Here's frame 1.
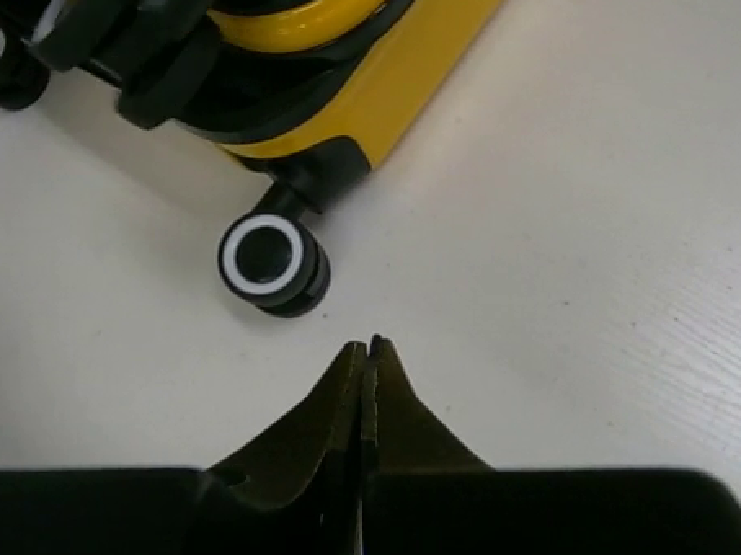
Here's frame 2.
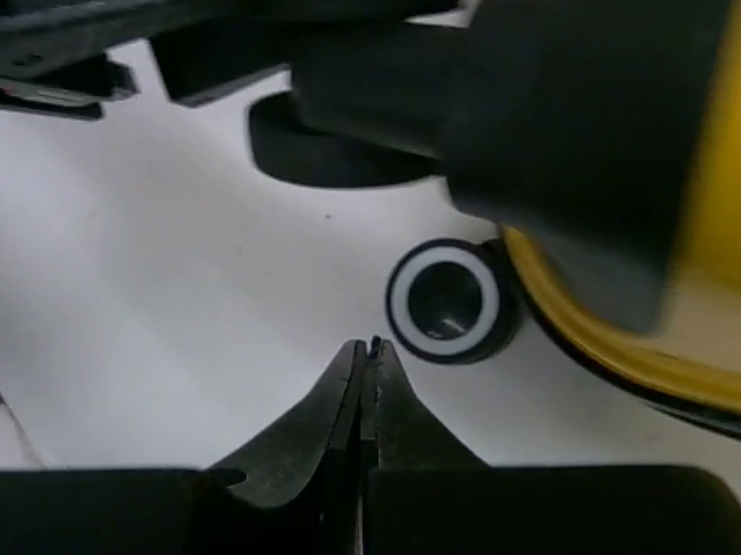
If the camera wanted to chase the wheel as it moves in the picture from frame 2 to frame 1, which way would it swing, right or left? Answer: left
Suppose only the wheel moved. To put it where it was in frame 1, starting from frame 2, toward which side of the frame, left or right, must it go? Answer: left
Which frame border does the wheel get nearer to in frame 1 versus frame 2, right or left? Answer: left
